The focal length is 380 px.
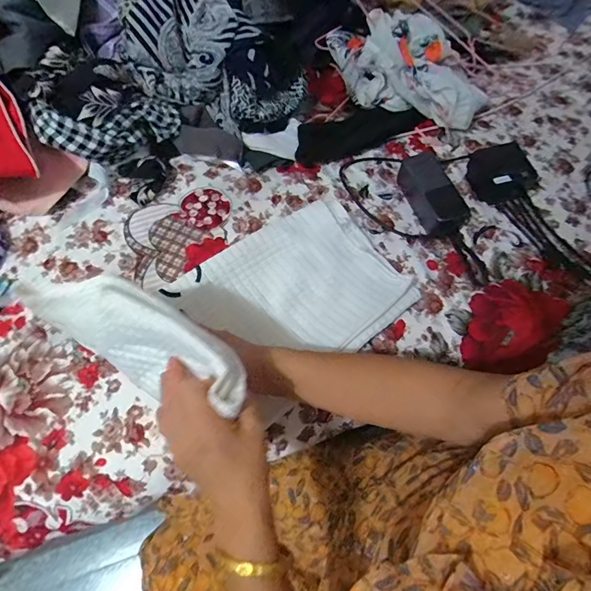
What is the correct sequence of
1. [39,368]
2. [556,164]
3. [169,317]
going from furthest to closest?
1. [556,164]
2. [39,368]
3. [169,317]

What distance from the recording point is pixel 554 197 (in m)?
0.61

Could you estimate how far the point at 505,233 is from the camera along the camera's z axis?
57.8 cm

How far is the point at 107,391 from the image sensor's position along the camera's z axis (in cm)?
46.9

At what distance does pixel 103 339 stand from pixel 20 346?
0.20 m

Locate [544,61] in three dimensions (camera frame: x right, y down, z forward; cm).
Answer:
(47.2, -44.5, 73.1)

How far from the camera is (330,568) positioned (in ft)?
1.39

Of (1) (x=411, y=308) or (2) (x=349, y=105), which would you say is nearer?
(1) (x=411, y=308)

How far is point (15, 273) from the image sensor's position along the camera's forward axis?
52.9 cm

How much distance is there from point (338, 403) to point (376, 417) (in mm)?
41

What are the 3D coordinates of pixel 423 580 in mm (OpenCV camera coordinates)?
(83, 185, 249)

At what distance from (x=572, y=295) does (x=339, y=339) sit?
332 millimetres

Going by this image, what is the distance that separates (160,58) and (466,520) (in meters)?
0.66

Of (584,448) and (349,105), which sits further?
(349,105)

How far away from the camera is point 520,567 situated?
0.732ft

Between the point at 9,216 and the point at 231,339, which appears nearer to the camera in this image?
the point at 231,339

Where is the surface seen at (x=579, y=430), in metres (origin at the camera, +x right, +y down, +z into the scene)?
(0.162, 0.077, 0.221)

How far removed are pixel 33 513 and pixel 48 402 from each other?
117 millimetres

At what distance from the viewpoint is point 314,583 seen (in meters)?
0.46

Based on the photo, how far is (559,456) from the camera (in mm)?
233

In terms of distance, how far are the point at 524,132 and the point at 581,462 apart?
61.0 centimetres

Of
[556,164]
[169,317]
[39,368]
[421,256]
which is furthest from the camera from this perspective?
[556,164]

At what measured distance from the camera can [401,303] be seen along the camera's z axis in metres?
0.52
